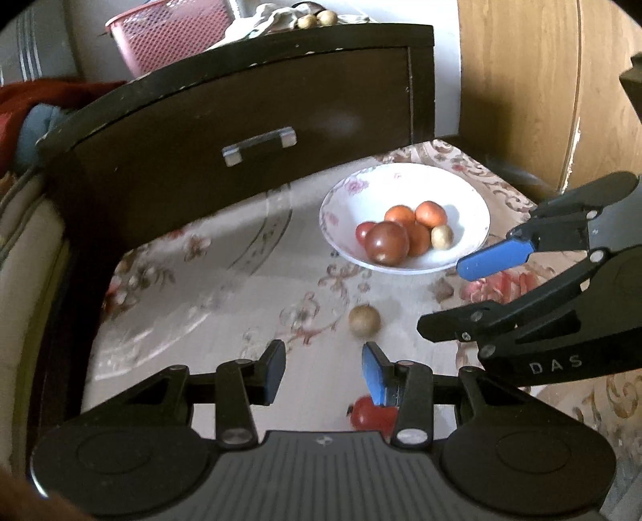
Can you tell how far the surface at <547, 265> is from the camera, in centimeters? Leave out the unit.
25.8
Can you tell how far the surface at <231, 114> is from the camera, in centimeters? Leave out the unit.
30.6
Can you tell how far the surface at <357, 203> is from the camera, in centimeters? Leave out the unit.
35.0
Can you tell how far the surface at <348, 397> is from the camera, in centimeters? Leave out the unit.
21.9
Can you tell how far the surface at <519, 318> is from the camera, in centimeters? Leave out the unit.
10.2
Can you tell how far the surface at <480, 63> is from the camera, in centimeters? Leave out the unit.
63.3
